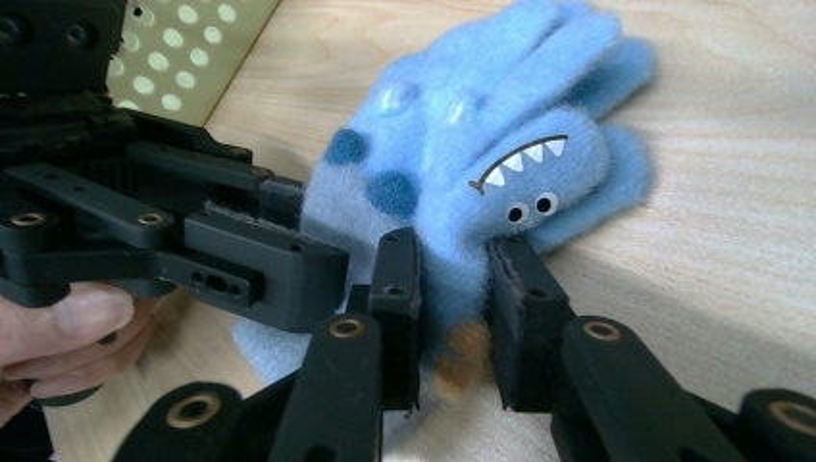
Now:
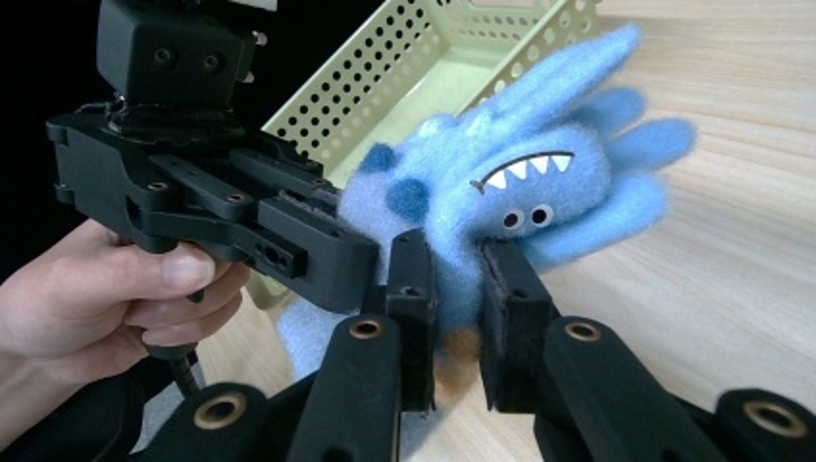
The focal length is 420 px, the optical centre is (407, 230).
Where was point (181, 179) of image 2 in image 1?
moved
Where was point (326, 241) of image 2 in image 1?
moved
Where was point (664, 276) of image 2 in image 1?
[414, 0]
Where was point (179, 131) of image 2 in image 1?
moved
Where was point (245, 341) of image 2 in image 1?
hidden
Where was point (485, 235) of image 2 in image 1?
moved
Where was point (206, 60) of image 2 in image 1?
moved
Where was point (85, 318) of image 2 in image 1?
out of view
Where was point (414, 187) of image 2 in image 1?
moved
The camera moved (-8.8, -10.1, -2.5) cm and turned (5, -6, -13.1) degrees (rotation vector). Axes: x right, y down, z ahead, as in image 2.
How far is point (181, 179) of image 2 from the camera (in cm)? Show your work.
In image 1: it moved, so can't triangulate
Depth: about 13.4 cm
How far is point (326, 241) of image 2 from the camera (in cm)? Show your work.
In image 1: it moved, so can't triangulate
Depth: about 10.7 cm
